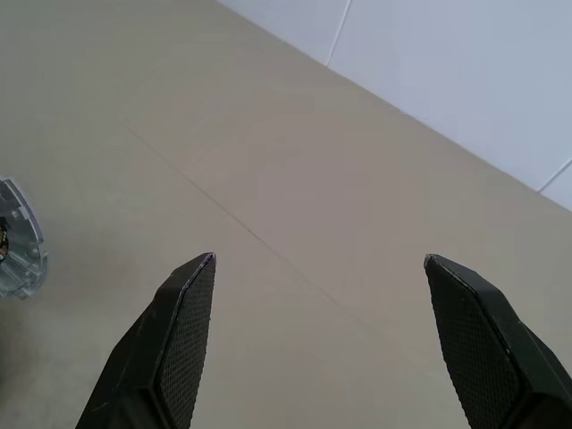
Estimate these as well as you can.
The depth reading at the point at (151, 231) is 10.5 inches.
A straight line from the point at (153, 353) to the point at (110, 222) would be 8.6 inches long.
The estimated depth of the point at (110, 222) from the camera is 10.2 inches.
